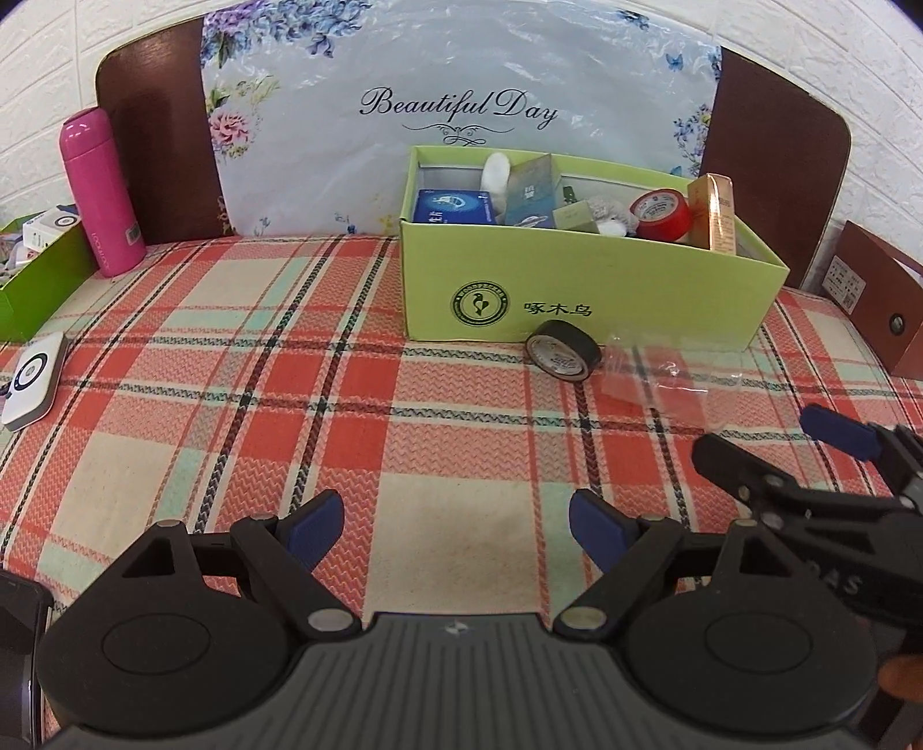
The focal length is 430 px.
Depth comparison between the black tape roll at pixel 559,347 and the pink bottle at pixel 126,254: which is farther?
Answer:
pink bottle
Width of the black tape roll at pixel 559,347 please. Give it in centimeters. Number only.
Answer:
4.2
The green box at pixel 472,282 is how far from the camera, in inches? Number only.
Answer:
9.8
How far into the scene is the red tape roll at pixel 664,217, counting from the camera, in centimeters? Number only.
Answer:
25.9
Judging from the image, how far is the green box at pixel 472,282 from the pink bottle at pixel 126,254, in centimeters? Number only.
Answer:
40.2
